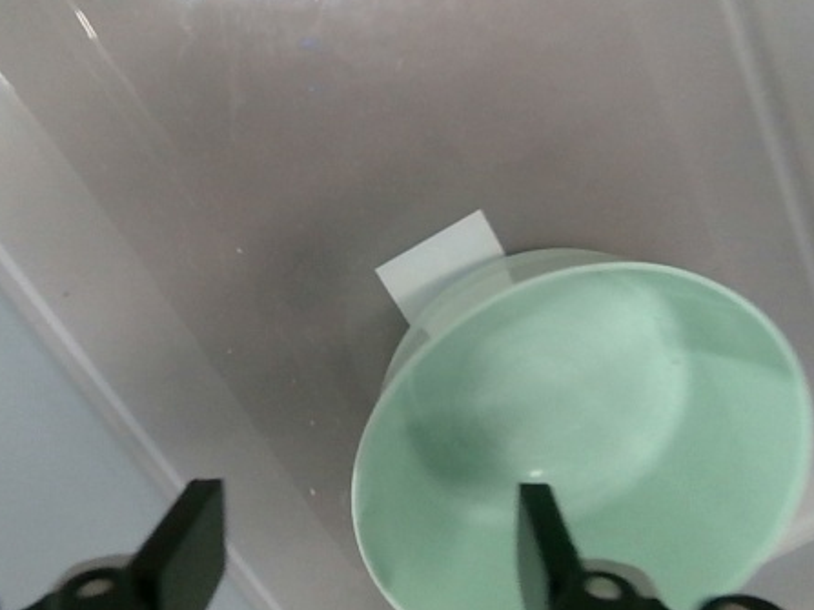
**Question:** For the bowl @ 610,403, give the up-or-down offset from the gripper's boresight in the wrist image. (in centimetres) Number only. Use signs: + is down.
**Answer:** -0.7

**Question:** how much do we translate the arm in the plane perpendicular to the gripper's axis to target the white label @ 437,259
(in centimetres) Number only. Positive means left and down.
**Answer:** [-1.7, -5.5]

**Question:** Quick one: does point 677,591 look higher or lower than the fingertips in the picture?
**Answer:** lower

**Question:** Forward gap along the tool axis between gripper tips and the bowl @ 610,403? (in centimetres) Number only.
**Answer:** 5.9

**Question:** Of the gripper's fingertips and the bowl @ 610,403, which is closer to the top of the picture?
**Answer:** the bowl @ 610,403

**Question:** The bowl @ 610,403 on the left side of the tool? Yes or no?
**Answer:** no

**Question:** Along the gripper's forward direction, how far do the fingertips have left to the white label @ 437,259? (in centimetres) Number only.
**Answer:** 4.1

